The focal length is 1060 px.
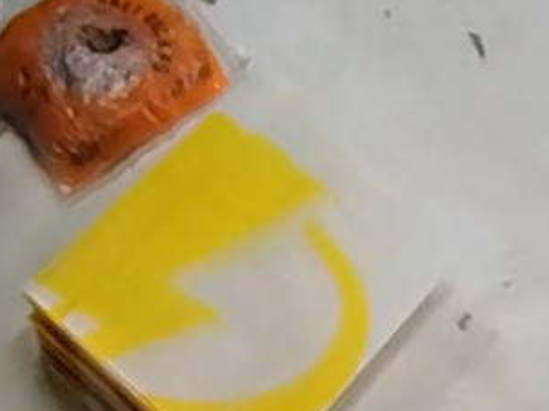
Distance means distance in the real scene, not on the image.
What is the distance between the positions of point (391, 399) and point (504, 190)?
0.133 m

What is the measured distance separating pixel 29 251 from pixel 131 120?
0.301 feet

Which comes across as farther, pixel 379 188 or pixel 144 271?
pixel 379 188

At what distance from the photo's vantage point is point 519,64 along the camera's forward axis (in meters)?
0.630

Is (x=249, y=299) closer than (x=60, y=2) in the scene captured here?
Yes

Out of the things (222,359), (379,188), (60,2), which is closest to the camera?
(222,359)

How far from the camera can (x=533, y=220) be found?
57.9 cm

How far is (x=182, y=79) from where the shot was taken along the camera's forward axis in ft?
1.968

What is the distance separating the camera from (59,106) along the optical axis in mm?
569

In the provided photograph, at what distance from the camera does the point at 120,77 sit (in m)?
0.584

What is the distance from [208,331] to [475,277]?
15.4 cm

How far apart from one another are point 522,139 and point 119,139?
0.226 meters

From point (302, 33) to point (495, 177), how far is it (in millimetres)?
140

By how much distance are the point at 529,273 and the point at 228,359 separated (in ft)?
0.589

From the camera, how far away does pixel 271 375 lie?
48.1 cm

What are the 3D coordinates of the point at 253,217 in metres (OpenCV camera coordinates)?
(-0.010, 0.006, 0.507)

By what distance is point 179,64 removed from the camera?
1.966 feet

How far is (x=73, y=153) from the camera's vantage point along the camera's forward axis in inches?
22.59

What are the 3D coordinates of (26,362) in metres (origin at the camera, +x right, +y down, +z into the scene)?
(-0.126, 0.080, 0.536)

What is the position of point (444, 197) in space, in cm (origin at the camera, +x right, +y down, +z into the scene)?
(8.9, -0.5, 56.5)

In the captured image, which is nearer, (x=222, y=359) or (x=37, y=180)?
(x=222, y=359)

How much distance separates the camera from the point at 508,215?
0.576 m

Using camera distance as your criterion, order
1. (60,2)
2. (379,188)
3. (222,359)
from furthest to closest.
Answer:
(60,2)
(379,188)
(222,359)
